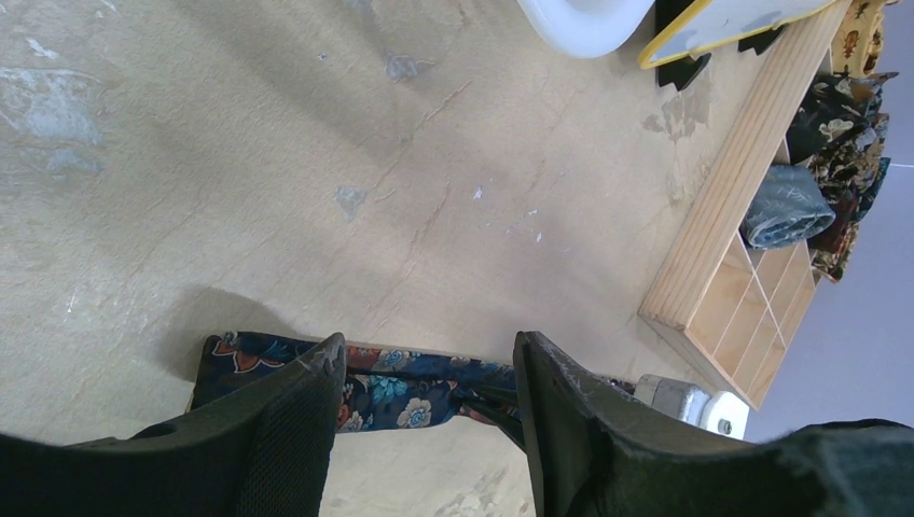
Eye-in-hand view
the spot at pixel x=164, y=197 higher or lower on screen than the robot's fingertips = higher
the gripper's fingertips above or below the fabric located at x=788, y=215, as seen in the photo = below
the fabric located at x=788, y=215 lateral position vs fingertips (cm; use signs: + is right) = 32.3
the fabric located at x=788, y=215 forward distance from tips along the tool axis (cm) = 25.2
